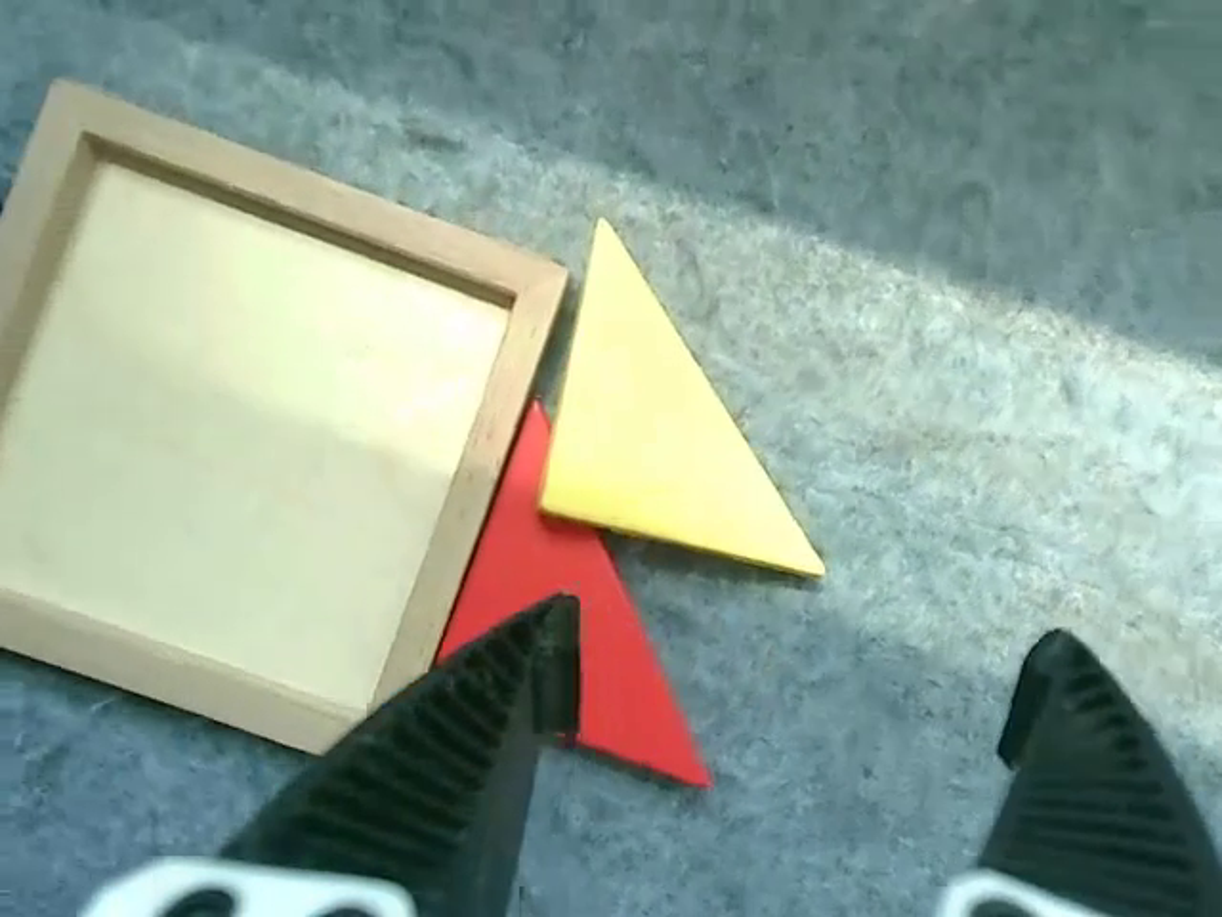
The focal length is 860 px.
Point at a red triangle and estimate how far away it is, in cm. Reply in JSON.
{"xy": [621, 669], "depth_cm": 19.4}
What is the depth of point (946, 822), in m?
0.208
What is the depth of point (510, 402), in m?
0.194
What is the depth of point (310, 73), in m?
0.203
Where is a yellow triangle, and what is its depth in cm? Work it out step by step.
Position in the image: (650, 430)
Edge pixels: (541, 504), (716, 394)
Span in pixels = √((716 − 541)² + (504 − 394)²) = 207 px
True span ≈ 4.7 cm
Distance = focal length × true span ÷ span in pixels = 860 × 4.7 ÷ 207 = 19.5 cm
